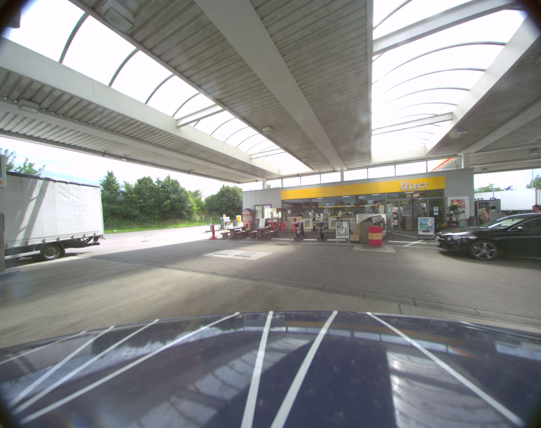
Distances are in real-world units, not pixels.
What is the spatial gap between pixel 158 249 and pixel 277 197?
33.6ft

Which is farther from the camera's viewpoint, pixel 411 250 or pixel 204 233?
pixel 204 233

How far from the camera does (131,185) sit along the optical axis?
95.7 feet

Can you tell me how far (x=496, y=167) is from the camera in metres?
16.1

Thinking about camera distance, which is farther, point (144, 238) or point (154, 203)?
point (154, 203)

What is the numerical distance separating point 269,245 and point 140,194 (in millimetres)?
27367

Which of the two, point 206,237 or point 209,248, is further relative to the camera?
point 206,237

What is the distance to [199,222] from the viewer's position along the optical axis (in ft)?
115

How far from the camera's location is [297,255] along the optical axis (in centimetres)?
802

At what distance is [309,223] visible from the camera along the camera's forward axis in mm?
16388

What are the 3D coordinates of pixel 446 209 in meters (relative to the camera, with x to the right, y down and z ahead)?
(11.11, -0.40, 12.05)

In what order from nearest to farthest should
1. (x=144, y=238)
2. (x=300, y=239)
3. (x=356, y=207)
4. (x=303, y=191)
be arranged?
1. (x=300, y=239)
2. (x=303, y=191)
3. (x=144, y=238)
4. (x=356, y=207)

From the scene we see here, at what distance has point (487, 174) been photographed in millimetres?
18255

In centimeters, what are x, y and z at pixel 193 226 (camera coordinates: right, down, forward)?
(-1294, 167, 3132)

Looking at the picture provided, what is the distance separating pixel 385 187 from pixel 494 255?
334 inches

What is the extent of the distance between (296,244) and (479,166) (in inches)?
639

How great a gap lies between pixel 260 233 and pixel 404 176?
10.6 m

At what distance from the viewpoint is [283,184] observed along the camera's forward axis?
17.8m

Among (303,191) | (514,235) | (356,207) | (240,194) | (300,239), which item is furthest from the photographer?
(240,194)

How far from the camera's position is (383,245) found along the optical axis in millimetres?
9641

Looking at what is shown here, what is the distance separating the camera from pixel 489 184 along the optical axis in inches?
2913

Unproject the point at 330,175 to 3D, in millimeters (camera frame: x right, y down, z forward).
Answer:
(4902, -3409, 15917)

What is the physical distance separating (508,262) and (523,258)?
0.69 meters
